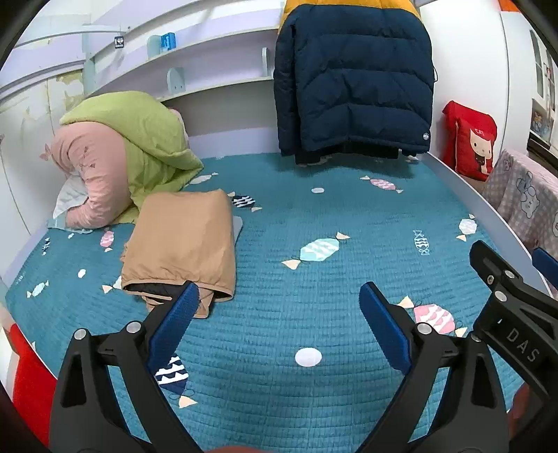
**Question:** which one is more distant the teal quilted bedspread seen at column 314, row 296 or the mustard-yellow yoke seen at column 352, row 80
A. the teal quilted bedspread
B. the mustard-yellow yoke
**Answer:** B.

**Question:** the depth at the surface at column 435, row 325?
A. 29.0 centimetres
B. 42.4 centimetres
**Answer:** A.

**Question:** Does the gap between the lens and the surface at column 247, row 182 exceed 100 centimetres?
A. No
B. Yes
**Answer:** A.

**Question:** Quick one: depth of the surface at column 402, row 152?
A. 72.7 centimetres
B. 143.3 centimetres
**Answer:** A.

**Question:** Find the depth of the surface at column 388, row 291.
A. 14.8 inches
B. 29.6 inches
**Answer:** A.

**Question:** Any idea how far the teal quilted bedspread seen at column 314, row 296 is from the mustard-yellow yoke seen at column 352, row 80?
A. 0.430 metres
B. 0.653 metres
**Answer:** B.

